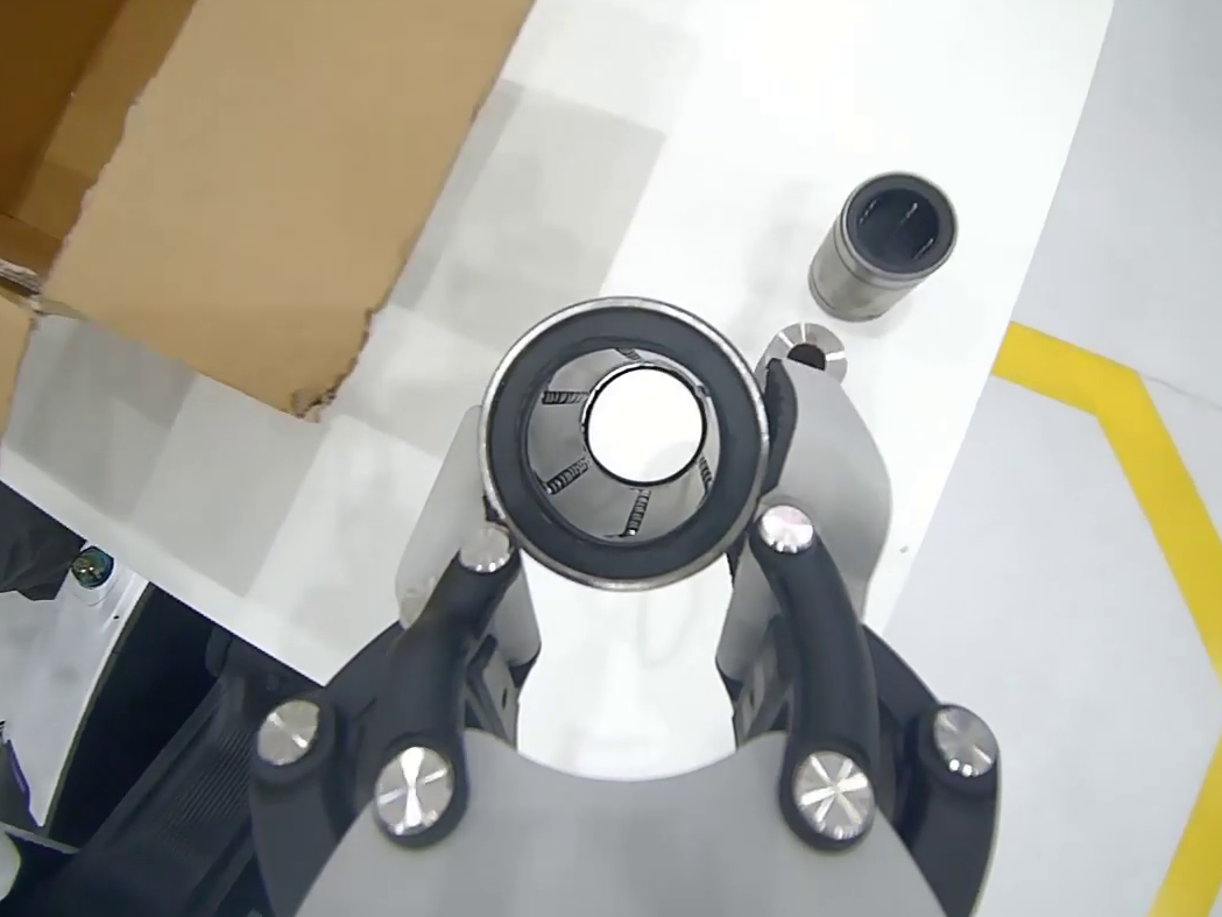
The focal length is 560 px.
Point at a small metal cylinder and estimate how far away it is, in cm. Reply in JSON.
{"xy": [892, 233], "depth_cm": 28.0}
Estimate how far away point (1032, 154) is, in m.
0.303
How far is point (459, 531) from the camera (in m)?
0.095
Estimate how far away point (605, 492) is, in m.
0.097
